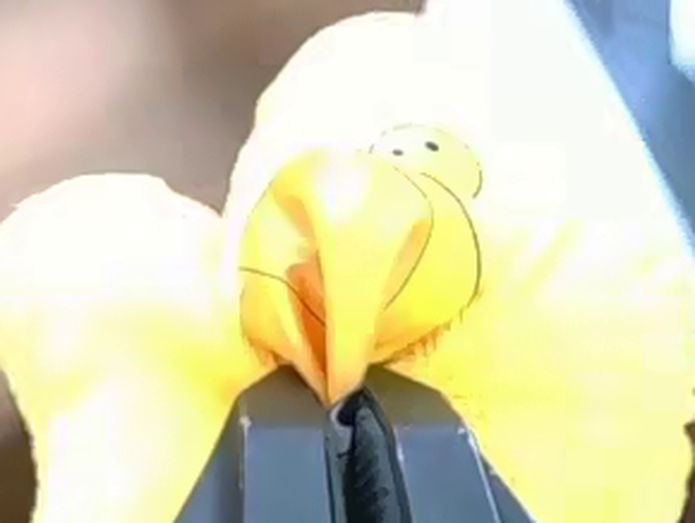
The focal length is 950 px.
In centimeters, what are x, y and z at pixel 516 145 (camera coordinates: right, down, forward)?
(2.2, -1.5, 12.8)

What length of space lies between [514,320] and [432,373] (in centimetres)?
1.2

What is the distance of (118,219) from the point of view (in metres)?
0.120

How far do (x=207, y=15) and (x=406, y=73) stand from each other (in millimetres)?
214

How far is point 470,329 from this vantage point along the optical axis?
4.20 inches

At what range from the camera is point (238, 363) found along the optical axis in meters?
0.103

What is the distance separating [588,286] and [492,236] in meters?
0.014

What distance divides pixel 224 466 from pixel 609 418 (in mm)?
57

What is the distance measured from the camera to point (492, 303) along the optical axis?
0.108m

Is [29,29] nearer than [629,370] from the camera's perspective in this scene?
No

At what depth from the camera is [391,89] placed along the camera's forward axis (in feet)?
0.430

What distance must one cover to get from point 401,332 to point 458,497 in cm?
3.3

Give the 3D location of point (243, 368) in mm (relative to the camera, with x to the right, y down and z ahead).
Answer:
(-12, 12, 103)

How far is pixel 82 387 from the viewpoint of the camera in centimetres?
10.5

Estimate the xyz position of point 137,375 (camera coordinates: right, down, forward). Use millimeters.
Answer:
(-24, 13, 104)

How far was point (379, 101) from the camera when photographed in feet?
0.417

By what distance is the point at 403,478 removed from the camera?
70 millimetres

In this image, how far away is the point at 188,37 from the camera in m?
0.327

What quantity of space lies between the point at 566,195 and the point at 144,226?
53mm
